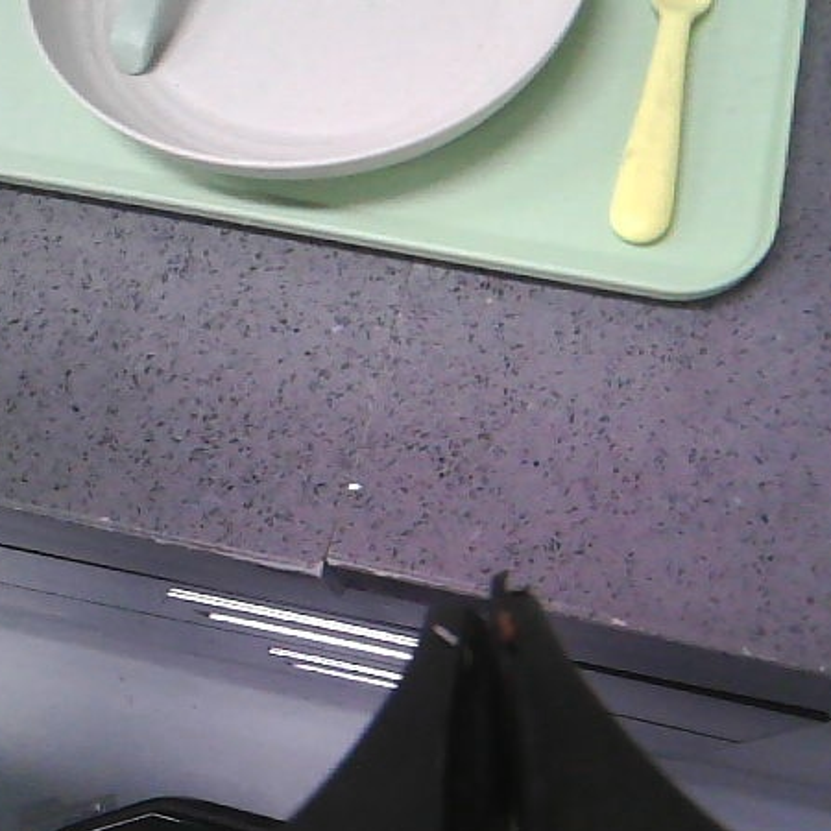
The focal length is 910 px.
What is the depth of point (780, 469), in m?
0.299
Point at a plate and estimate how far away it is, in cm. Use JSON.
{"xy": [263, 87], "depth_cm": 36.4}
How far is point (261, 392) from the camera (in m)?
0.319
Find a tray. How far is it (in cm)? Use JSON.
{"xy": [514, 198], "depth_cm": 34.1}
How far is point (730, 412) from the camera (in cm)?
30.7
